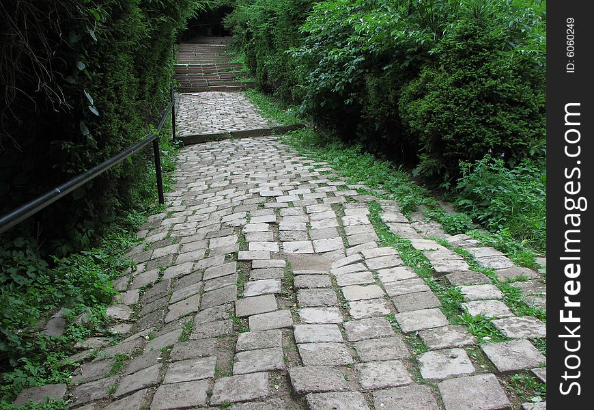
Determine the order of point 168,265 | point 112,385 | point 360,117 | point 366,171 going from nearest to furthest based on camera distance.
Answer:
1. point 112,385
2. point 168,265
3. point 366,171
4. point 360,117

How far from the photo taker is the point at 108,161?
3.75m

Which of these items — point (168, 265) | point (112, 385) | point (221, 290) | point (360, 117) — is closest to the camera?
point (112, 385)

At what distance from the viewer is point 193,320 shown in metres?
2.92

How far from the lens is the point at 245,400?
2.07 meters

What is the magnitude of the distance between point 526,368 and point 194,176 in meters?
5.80

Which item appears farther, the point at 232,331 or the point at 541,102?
the point at 541,102

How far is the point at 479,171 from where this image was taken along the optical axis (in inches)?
181

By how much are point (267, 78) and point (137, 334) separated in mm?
13858

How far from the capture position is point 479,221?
4312 millimetres

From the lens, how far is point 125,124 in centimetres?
464

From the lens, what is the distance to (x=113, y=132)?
4.16 m

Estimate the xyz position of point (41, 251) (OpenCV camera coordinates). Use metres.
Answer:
(-2.17, 0.39, 3.88)

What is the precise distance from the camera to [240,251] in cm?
386

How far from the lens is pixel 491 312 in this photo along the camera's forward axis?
2.62 metres

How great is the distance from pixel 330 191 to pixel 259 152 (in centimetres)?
347

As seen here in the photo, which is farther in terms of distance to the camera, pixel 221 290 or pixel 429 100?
pixel 429 100

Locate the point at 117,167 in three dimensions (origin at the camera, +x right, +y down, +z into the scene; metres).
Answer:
(-1.71, -0.36, 4.35)

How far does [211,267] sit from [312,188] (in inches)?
93.2

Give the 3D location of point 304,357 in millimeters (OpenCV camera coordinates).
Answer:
(37, 786, 2357)

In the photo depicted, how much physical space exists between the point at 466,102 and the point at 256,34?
1275cm

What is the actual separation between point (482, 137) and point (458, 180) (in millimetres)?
498

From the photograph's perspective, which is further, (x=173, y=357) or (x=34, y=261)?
(x=34, y=261)
